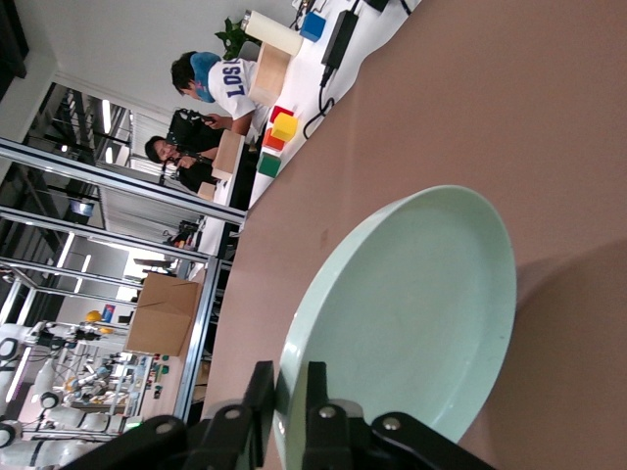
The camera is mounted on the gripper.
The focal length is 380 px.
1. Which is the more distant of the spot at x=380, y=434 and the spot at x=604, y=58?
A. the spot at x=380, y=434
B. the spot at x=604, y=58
B. the spot at x=604, y=58
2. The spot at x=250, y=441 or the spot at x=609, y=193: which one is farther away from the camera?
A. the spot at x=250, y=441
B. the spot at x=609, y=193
B. the spot at x=609, y=193
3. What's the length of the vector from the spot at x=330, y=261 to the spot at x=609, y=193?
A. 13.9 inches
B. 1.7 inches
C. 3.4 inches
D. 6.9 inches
D. 6.9 inches
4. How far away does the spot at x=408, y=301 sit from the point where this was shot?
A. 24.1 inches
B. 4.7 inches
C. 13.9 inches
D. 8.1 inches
D. 8.1 inches
